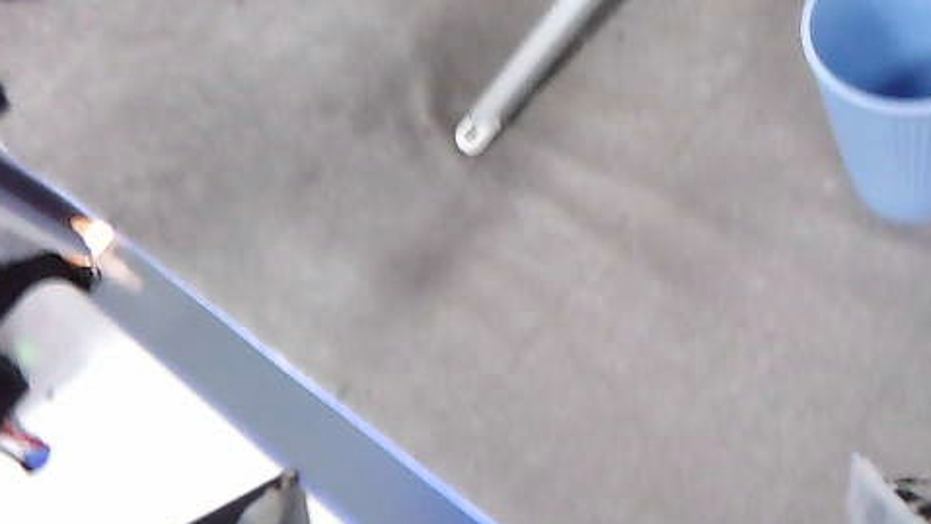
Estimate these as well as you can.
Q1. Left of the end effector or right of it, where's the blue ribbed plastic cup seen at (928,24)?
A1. Right

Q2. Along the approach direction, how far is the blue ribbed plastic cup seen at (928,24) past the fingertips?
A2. 25.9 cm

